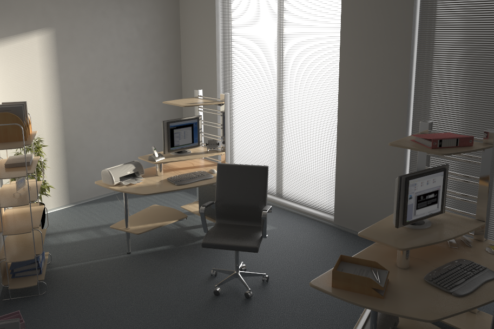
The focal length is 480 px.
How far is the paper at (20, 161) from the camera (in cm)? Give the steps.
Edge pixels: (5, 162), (32, 159)
Actual span: about 25.2 cm
Apparent span = sqrt((32 - 5)^2 + (162 - 159)^2) = 27 px
Distance from the camera = focal length * actual span / apparent span = 480 * 25.2 / 27 = 448.0 cm
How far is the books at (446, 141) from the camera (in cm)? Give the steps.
Edge pixels: (412, 139), (473, 137)
Actual span: about 44.5 cm
Apparent span = sqrt((473 - 412)^2 + (139 - 137)^2) = 61 px
Distance from the camera = focal length * actual span / apparent span = 480 * 44.5 / 61 = 350.2 cm
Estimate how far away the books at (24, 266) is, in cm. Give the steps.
Edge pixels: (9, 269), (44, 258)
Actual span: about 34.3 cm
Apparent span = sqrt((44 - 9)^2 + (269 - 258)^2) = 37 px
Distance from the camera = focal length * actual span / apparent span = 480 * 34.3 / 37 = 445.0 cm
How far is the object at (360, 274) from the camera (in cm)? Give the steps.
Edge pixels: (332, 269), (386, 280)
Actual span: about 34.5 cm
Apparent span = sqrt((386 - 332)^2 + (280 - 269)^2) = 55 px
Distance from the camera = focal length * actual span / apparent span = 480 * 34.5 / 55 = 301.1 cm
